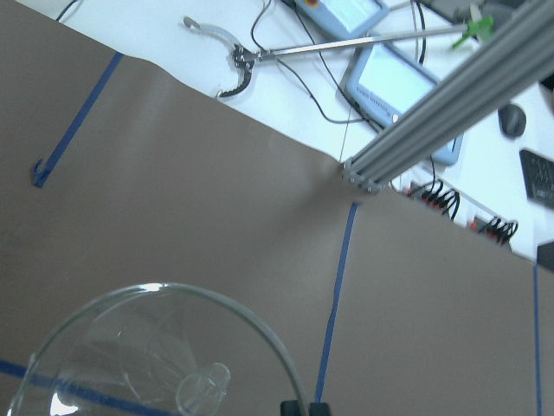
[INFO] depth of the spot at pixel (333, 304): 55 cm
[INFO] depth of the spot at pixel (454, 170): 89 cm
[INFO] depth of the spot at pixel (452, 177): 88 cm
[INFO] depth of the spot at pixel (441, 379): 58 cm
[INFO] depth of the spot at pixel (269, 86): 78 cm
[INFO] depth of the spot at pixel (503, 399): 61 cm
